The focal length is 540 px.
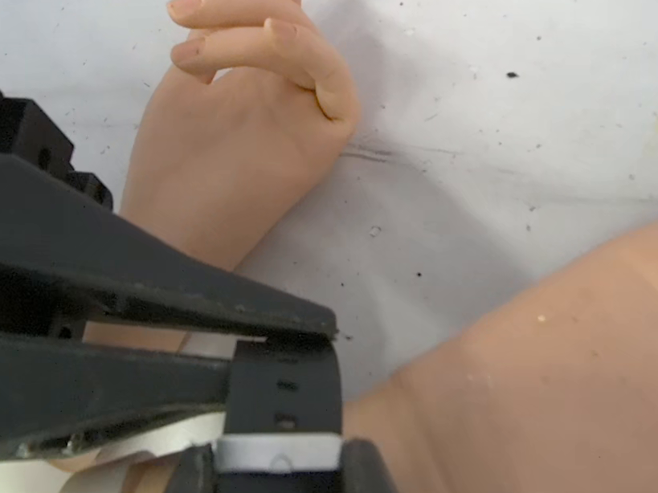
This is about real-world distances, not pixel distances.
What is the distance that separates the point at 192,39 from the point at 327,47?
1.85 inches

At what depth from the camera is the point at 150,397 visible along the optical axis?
0.108 metres

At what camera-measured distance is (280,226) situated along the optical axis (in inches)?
8.56

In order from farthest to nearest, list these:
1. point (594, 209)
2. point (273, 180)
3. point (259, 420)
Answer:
point (273, 180) > point (594, 209) > point (259, 420)

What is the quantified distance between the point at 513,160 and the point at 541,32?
1.97 inches

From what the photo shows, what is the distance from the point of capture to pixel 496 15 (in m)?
0.212

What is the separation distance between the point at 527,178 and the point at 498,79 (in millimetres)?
40

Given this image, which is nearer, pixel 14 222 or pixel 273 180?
pixel 14 222

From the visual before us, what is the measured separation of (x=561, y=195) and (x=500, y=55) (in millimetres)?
58

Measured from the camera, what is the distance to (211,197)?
19.7 cm

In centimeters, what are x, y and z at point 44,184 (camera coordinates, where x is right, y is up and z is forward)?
(-6.2, 1.3, 11.1)

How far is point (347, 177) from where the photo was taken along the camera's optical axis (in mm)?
213

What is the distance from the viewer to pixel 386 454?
0.139m

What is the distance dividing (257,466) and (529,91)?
0.523 feet

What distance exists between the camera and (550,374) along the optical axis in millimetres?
138

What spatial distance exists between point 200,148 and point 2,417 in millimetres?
125

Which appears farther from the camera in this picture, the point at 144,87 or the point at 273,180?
the point at 144,87

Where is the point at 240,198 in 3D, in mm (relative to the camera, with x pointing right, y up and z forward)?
(-34, 18, 199)

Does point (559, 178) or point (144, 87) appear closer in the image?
point (559, 178)

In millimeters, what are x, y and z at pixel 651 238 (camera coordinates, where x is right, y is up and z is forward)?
(81, 3, 148)

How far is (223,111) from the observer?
0.204m

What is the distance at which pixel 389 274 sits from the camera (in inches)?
7.68

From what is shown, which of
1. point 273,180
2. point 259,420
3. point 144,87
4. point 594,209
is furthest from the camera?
point 144,87
